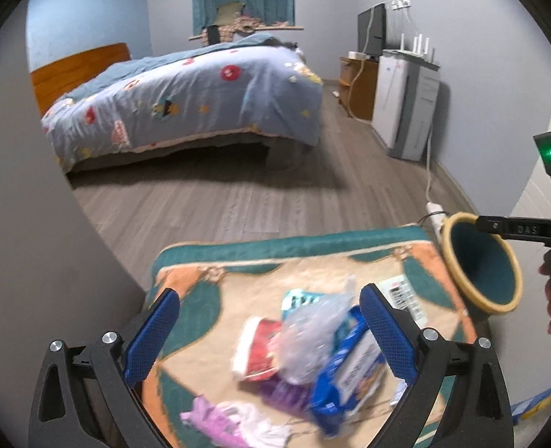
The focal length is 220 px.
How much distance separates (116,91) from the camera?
2.521 ft

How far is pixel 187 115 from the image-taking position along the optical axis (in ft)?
2.624

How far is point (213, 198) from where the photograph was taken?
0.854 m

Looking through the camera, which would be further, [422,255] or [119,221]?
[119,221]

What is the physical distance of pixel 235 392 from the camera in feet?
0.716

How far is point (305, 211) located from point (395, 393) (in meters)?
0.653

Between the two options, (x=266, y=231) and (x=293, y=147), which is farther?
(x=293, y=147)

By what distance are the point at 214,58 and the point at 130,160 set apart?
686 mm

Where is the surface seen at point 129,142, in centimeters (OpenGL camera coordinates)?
(-71.1, 39.9, -87.4)

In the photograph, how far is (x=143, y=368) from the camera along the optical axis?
0.201 ft

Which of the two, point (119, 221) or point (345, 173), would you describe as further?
point (345, 173)

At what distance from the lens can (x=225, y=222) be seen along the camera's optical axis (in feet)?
2.493

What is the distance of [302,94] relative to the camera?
0.708 meters

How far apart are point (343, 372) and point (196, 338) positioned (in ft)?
0.667

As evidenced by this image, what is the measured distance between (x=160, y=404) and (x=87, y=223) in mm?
312

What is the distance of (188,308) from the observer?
298mm

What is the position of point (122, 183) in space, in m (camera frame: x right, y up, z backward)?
(-0.808, 0.216, -0.977)
